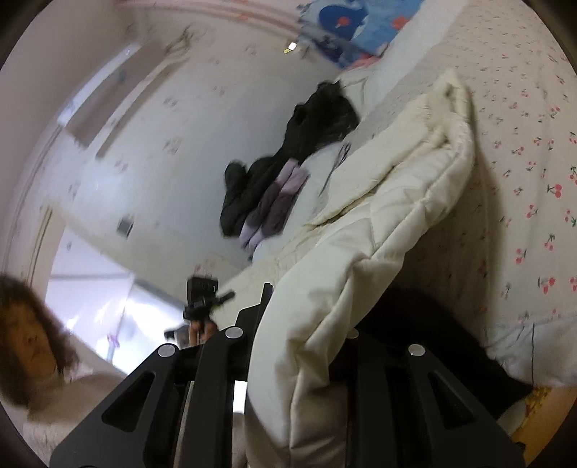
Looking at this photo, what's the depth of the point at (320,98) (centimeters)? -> 84.7 cm.
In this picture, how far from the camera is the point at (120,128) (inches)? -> 41.7 in.
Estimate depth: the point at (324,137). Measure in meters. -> 0.990 m.
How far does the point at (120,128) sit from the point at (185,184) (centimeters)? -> 70.3 cm.
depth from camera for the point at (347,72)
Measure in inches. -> 35.9 in.
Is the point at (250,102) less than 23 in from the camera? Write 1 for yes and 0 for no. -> 0
